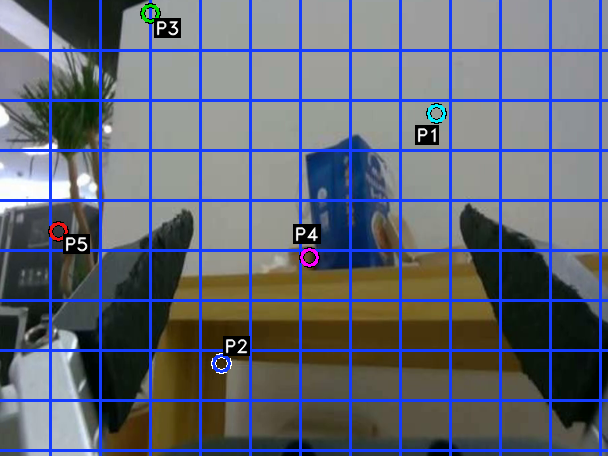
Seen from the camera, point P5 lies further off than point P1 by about 116 centimeters.
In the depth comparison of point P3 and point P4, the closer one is point P4.
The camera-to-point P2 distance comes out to 133 centimeters.
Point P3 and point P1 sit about 176 centimeters from each other.
